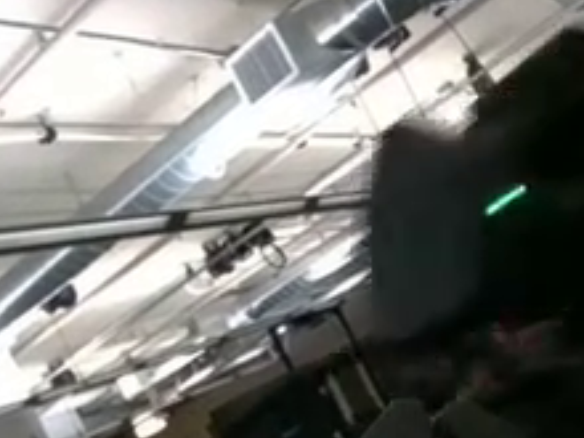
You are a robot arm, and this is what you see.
**Question:** Is the camera more than 3 metres away from the ceiling @ 99,94? Answer yes or no.
**Answer:** yes

**Question:** How far into the scene is the surface at 80,434, counting from the camera?
**Answer:** about 4.86 metres

**Question:** I'd like the distance from the camera to the surface at 67,14.
**Answer:** about 3.37 metres

**Question:** Compare the surface at 96,394 with the surface at 165,57: which one is closer to the camera?
**Answer:** the surface at 165,57

**Question:** What's nearer the camera in this picture, the surface at 463,83 or the surface at 219,107?
**Answer:** the surface at 219,107

**Question:** How distant is the ceiling @ 99,94 from the surface at 293,436?
**Answer:** about 2.06 metres

